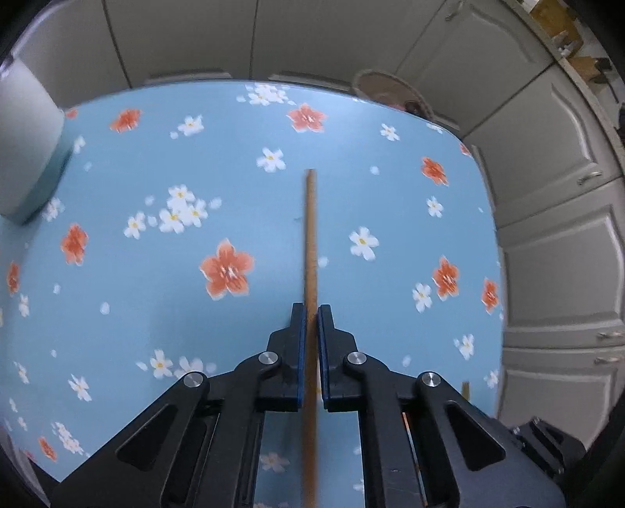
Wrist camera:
(1) Distance, the spot at 400,195 to the blue flowered table near 156,297?
Solution: 17.5 centimeters
(2) is the spot at 465,129 more distant from the lens than the blue flowered table near 156,297
Solution: Yes
(3) Between the spot at 329,123 and the spot at 331,437, which is further from where the shot was taken?
Solution: The spot at 329,123
(4) Given the spot at 214,359 and the long wooden chopstick near 309,242, return the one farther from the camera.
Solution: The long wooden chopstick near 309,242
(5) Give the depth of the spot at 111,328 relative to the camera.
Solution: 10.3 centimeters
